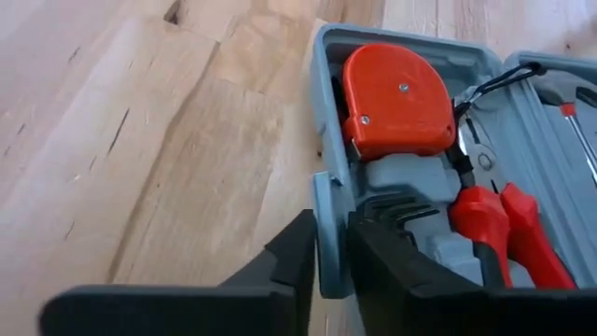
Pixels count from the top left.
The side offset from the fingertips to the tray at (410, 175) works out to 3.9cm right.
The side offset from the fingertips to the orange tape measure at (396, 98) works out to 3.4cm right.
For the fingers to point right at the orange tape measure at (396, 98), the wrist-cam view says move up.
